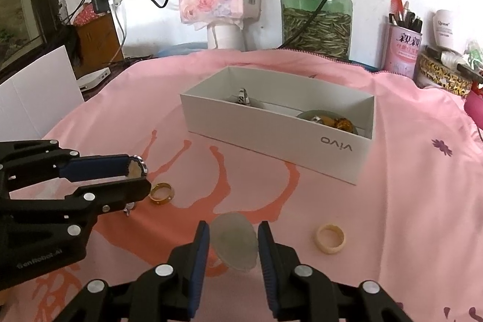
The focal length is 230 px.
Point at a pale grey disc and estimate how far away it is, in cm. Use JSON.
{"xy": [233, 237], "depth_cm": 11.8}
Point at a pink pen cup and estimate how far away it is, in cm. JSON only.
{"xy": [402, 47], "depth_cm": 23.3}
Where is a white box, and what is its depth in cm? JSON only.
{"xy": [272, 131], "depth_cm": 18.4}
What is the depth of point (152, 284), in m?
0.066
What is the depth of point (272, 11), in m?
0.354
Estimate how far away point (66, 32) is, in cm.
150.3
